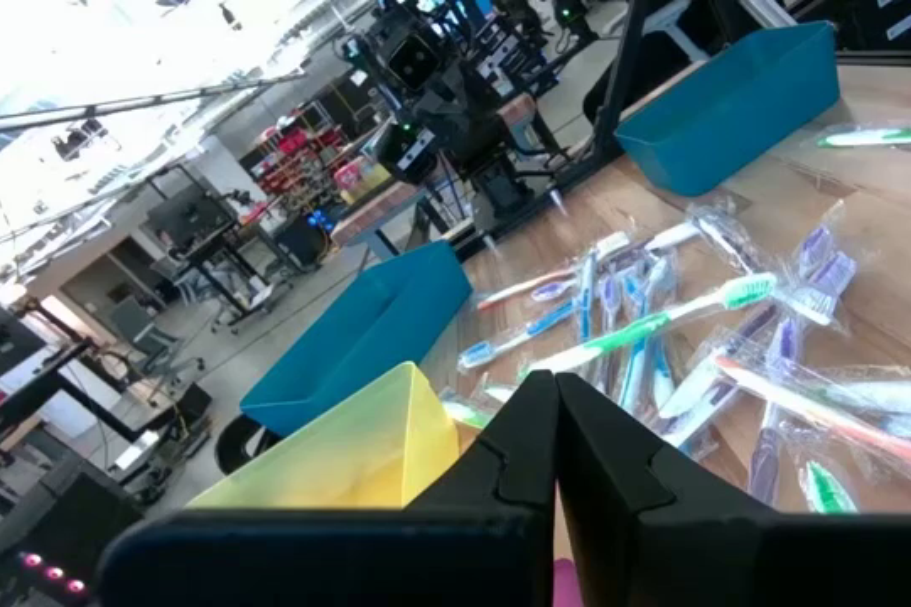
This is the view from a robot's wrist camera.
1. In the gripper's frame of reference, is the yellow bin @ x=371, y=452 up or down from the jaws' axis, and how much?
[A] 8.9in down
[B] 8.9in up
[A] 8.9in down
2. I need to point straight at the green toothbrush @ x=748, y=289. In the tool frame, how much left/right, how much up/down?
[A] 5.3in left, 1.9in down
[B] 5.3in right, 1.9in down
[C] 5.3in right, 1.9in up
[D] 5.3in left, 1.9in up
[B] 5.3in right, 1.9in down
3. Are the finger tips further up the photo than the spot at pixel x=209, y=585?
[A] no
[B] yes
[B] yes
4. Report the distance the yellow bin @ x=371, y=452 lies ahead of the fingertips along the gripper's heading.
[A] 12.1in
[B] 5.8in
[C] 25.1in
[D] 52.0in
[A] 12.1in
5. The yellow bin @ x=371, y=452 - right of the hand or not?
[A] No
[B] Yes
[A] No
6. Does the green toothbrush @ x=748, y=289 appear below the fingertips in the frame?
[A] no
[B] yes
[A] no
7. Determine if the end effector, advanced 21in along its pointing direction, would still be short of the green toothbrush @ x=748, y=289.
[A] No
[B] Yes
[A] No
